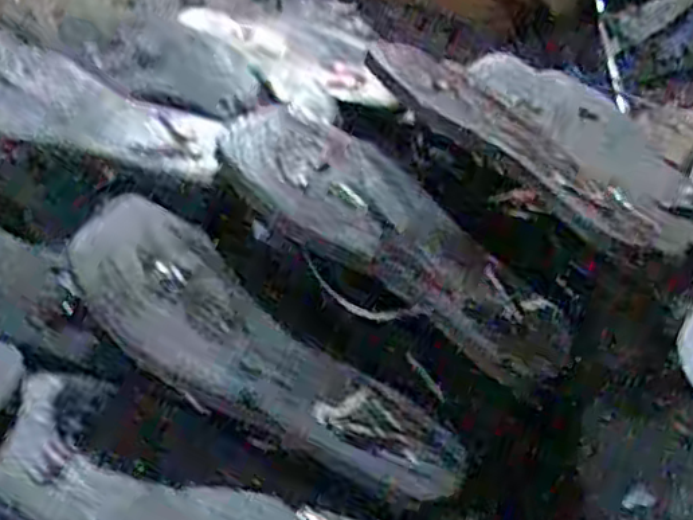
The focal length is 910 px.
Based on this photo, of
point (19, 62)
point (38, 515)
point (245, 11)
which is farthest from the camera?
point (245, 11)

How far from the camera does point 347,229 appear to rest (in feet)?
1.83

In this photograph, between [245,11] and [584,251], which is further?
[245,11]

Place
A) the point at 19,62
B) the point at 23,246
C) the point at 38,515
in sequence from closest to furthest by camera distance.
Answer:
the point at 38,515
the point at 23,246
the point at 19,62

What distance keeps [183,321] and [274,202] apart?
9.2 centimetres

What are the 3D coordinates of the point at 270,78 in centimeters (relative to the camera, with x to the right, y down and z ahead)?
(-5.2, -12.7, 64.6)

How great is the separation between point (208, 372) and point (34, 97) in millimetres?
227

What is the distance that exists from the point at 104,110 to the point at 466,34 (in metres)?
0.46

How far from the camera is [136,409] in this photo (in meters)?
0.51

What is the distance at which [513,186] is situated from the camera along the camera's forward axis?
58.9cm

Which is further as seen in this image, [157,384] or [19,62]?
[19,62]

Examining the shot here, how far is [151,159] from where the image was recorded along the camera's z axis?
57.7 centimetres

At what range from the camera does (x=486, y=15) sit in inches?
35.89

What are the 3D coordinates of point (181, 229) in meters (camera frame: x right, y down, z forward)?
(-0.098, -0.019, 0.561)

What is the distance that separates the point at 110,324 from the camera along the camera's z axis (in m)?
0.53

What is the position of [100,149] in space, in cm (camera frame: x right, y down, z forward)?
(-15.1, -6.8, 58.0)

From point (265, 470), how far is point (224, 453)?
24 millimetres

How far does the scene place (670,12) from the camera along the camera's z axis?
90.9cm

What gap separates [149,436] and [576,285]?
283mm

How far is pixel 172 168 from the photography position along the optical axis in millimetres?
573

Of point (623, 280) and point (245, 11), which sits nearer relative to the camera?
point (623, 280)

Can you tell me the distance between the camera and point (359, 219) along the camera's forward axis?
0.56 meters
